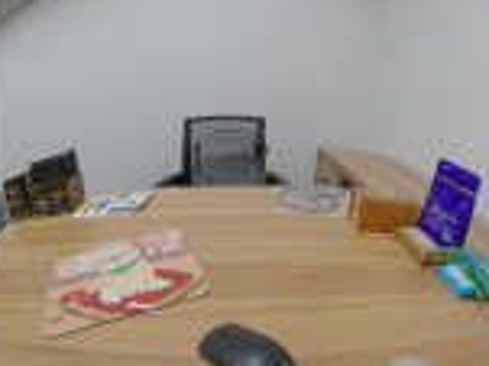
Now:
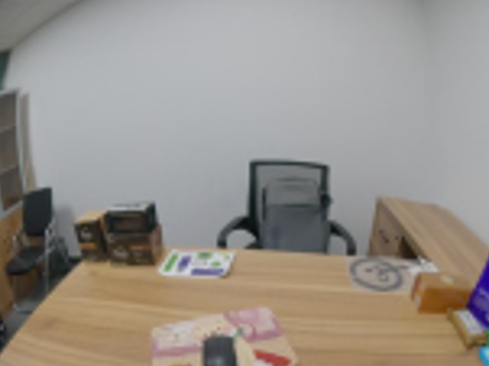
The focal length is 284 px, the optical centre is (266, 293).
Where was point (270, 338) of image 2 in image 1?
[175, 256]
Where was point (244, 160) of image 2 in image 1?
[181, 122]
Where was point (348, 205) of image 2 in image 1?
[289, 161]
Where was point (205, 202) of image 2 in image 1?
[143, 168]
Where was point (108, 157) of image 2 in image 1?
[50, 133]
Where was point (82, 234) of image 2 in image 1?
[10, 192]
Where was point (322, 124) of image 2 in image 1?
[261, 82]
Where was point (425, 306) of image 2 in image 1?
[365, 223]
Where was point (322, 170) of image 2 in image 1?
[258, 122]
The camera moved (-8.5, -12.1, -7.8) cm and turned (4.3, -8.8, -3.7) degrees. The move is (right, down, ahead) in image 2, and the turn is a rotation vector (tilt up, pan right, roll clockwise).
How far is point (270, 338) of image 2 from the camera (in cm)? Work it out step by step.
In image 1: (175, 256)
Lens distortion: small
Corrected for the turn = (175, 256) rotated by (-4.3, 8.8, 3.7) degrees = (223, 274)
Shift in y = 274 - 338 = -64 px
Pixels from centre = 274 - 293 = -19 px
Depth = (focal length * move down - pixels from centre * move ahead) / shift = (284 * (-12.1) - (-19) * (-7.8)) / (-64) = (-3436.4 - 148.2) / (-64) = -3584.6 / (-64) = 56.0 cm
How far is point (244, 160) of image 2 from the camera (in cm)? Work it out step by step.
In image 1: (181, 122)
Lens distortion: too large to triangulate
Depth by eye ≈ 173.2 cm
